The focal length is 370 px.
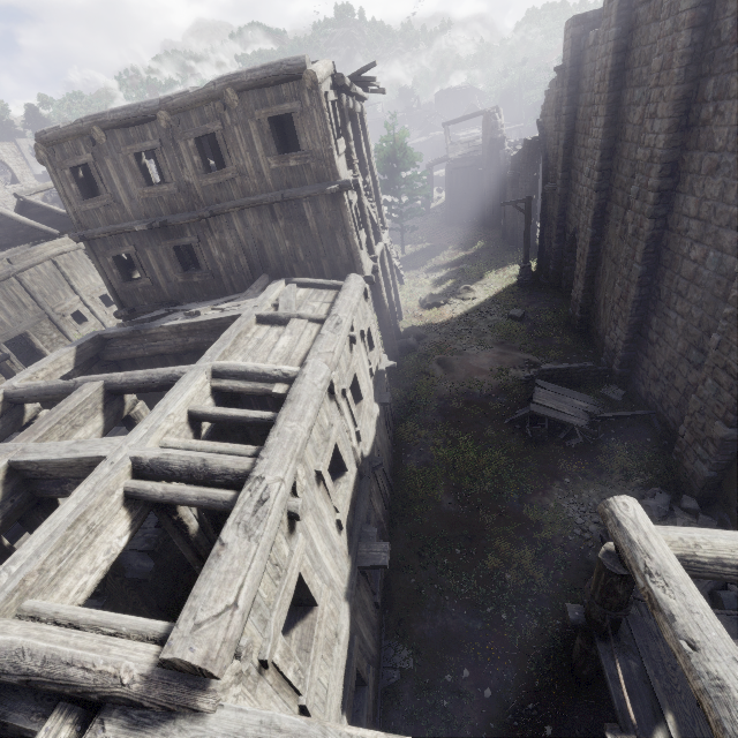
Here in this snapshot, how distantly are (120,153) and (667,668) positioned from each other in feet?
54.8

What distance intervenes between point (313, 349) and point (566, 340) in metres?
13.6

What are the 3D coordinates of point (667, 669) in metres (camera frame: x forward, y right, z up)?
(4.78, 3.86, -3.89)

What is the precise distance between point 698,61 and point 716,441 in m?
8.60

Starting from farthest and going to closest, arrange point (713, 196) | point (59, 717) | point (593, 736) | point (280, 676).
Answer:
1. point (713, 196)
2. point (593, 736)
3. point (280, 676)
4. point (59, 717)

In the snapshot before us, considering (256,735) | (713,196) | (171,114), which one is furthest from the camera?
(171,114)

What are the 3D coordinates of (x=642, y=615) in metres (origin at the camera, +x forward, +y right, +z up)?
(5.36, 3.98, -3.58)

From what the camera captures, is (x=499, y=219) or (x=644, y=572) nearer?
(x=644, y=572)

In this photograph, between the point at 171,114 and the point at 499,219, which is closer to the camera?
the point at 171,114

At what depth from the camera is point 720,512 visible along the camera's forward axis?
8.55 metres

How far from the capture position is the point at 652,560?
3.36 meters

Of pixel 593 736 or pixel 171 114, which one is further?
pixel 171 114

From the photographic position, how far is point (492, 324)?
18609mm

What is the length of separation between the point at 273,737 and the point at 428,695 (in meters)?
5.68

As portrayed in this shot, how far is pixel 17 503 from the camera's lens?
538 centimetres

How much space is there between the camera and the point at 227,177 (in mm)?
10984

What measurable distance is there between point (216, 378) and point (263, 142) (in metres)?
7.53

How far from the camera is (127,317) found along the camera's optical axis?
46.0 feet

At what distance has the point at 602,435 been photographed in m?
11.5

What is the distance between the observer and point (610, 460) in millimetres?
10773

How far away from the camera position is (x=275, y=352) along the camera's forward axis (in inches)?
291

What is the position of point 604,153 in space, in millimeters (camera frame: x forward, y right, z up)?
(13008, 8313, 7581)

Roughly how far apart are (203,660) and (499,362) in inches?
583
